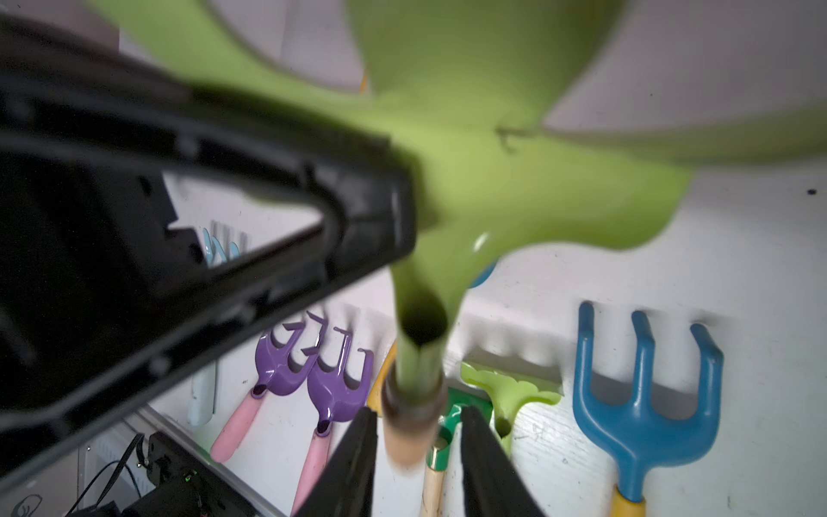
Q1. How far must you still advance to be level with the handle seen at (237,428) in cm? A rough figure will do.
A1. 15cm

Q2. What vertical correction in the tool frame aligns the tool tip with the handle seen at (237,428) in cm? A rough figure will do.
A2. down: 22cm

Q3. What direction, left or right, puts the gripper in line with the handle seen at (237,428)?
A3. left

